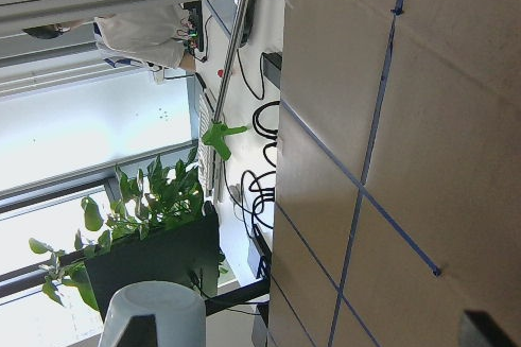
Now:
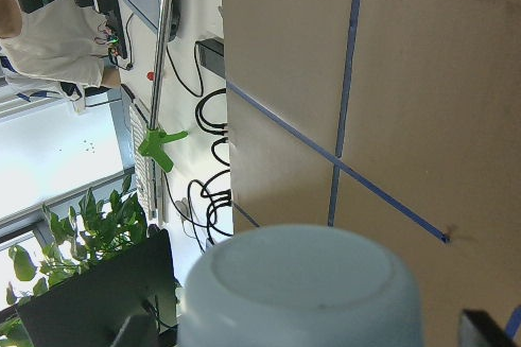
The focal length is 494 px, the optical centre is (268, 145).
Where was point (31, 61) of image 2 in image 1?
[121, 39]
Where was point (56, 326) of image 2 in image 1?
[114, 280]
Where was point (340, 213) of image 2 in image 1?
[359, 231]
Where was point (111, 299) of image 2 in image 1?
[162, 265]
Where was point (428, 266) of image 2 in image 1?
[423, 292]
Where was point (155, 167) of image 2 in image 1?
[215, 152]
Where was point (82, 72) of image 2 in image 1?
[163, 54]
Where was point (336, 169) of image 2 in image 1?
[360, 193]
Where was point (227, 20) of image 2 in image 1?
[286, 48]
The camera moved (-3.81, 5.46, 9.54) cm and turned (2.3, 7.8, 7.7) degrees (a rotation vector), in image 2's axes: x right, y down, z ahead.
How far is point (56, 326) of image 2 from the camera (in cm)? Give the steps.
In image 1: (114, 280)
Lens distortion: small
Corrected for the turn = (114, 280) rotated by (-2.3, -7.8, -7.7) degrees = (57, 335)
Parallax in y = 335 - 326 = 9 px, too small to triangulate
Depth ≈ 98.1 cm
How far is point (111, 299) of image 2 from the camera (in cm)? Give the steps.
In image 1: (162, 265)
Lens distortion: small
Corrected for the turn = (162, 265) rotated by (-2.3, -7.8, -7.7) degrees = (107, 310)
Parallax in y = 310 - 299 = 11 px
Pixels from centre = 310 - 145 = 165 px
Depth = (focal length · move down - pixels from centre · move ahead) / parallax = (494 · 5.46 - 165 · 9.54) / 11 = (2697.24 - 1574.1) / 11 = 1123.14 / 11 = 102.1 cm
